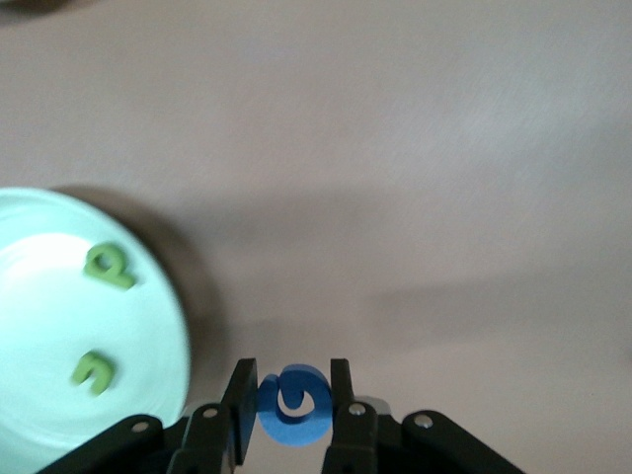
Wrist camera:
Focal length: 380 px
Less than 7.5 inches between the lens and the blue letter seen at (293, 405)?
Answer: yes
Please tell me the depth of point (80, 284) as seen from the camera. (in inches)
Answer: about 9.8 inches
Find the distance between point (556, 411) and the camera. (in inches)
Answer: about 9.3 inches
Please compute the straight-line distance between point (581, 374) and the blue letter seen at (293, 405). (in inches)
Answer: about 7.6 inches
Note to self: check how much farther point (39, 430) is from the camera than point (437, 89). (in inches)
Answer: about 1.9 inches
Give the depth of point (357, 137) relative to the camera. (in inches)
Answer: about 8.9 inches
Range to point (581, 374) (inches)?
Answer: about 9.2 inches
